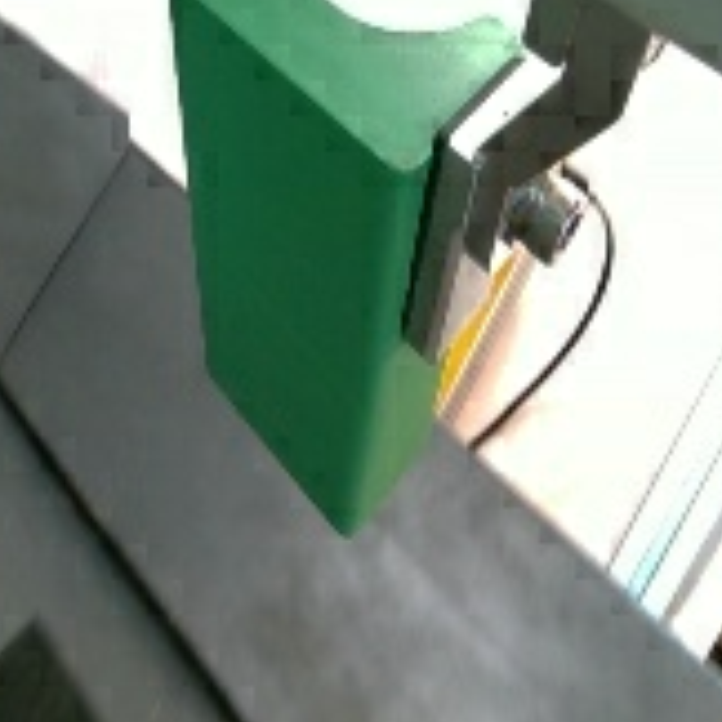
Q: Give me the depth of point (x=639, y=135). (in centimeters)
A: 55.3
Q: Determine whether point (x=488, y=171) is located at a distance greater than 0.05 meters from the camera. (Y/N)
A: Y
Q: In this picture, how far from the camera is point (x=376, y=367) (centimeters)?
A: 13.6
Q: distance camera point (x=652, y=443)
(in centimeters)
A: 51.4
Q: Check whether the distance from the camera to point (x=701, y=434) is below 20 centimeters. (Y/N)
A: N
